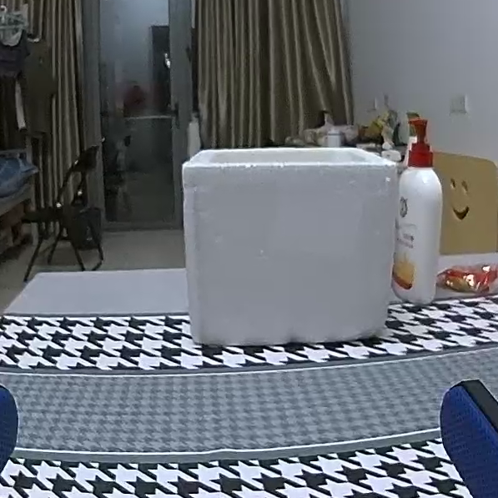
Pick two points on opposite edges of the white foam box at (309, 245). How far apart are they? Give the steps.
Real size ≈ 17.2 cm
Edges: (185, 248), (393, 243)
Size in pixels = sqrt((393 - 185)^2 + (248 - 243)^2) = 208 px
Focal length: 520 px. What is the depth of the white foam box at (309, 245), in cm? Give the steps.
Depth = focal length * real size / size in pixels = 520 * 17.2 / 208 = 43.0 cm
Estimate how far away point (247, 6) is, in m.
3.673
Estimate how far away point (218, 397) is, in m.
0.359
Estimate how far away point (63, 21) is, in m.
3.550
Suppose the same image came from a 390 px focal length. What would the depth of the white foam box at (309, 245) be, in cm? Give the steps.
Depth = focal length * real size / size in pixels = 390 * 17.2 / 208 = 32.2 cm
